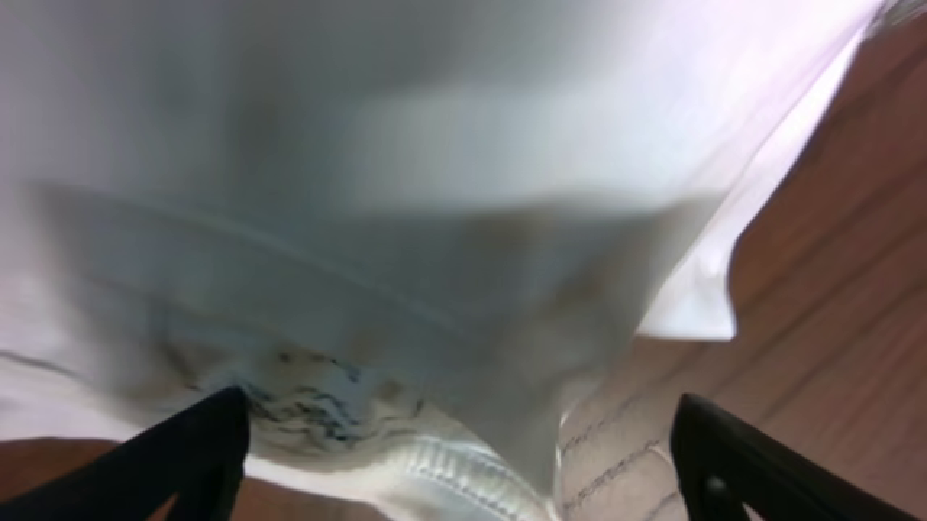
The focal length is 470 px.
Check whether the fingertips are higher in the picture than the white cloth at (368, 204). no
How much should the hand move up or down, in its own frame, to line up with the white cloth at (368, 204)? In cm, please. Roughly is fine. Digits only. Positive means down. -3
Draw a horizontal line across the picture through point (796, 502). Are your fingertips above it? yes
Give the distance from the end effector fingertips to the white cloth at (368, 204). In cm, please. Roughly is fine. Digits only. 6
